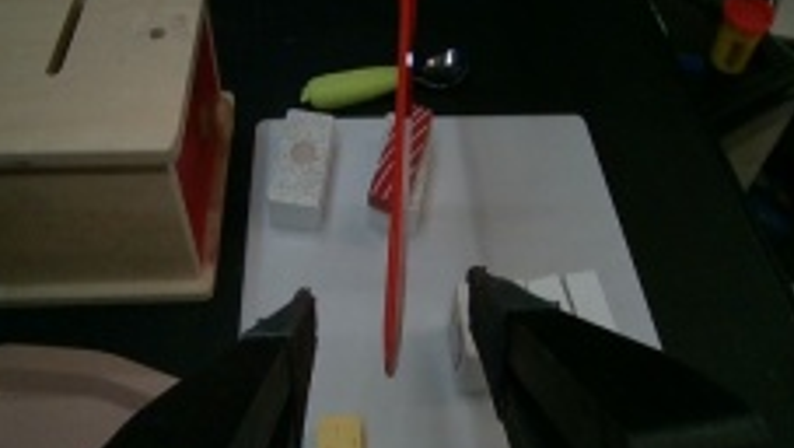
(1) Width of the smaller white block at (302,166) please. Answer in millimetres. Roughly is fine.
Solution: 37mm
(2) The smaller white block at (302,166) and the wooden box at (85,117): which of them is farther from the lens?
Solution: the smaller white block
